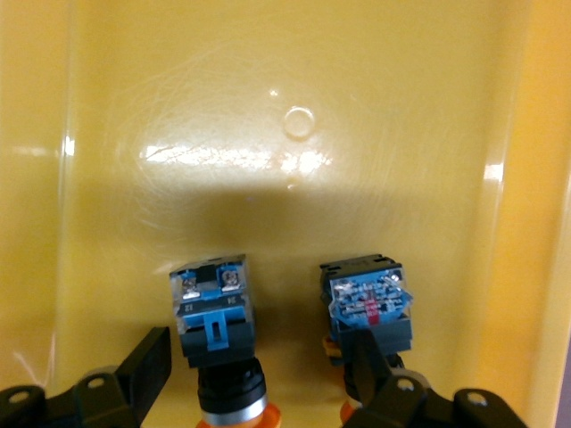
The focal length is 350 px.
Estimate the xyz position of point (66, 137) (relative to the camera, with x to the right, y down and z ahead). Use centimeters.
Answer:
(-10.2, -3.6, 15.7)

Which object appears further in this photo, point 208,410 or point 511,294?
point 511,294

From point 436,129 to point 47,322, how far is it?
0.688ft

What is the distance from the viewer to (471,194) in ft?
0.58

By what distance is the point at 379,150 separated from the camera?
0.17 metres

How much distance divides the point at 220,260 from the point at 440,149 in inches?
4.78

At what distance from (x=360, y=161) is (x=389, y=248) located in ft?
0.15

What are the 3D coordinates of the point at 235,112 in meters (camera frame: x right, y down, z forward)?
(-0.025, -0.049, 0.164)

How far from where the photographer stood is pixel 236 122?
0.16 meters

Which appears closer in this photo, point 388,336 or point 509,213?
point 388,336

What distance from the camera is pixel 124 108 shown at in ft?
0.52

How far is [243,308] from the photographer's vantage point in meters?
0.14

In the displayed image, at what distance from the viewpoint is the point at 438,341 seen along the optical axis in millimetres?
183

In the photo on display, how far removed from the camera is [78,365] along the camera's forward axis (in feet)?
0.55

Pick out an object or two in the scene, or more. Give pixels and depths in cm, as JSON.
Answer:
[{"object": "yellow tray", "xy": [294, 125], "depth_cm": 16.7}, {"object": "yellow-orange button", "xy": [215, 312], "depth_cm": 13.7}]

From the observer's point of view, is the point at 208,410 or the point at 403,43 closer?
the point at 208,410

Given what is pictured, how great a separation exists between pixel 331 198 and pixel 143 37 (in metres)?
0.12

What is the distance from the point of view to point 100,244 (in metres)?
0.16
